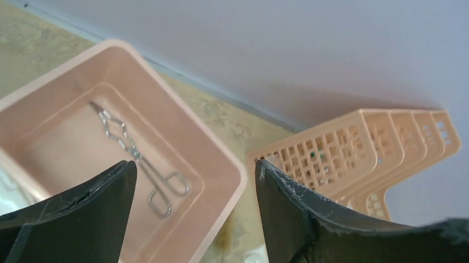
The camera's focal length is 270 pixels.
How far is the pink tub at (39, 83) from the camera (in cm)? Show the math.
True span ≈ 28.8 cm
Opposite edges: (36, 79), (210, 242)
Apparent span = √((210 − 36)² + (242 − 79)²) = 238 px
Distance = focal length × true span ÷ apparent span = 270 × 28.8 ÷ 238 = 32.7 cm
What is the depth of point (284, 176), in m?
0.115
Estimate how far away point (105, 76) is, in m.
0.434
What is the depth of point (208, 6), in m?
0.426
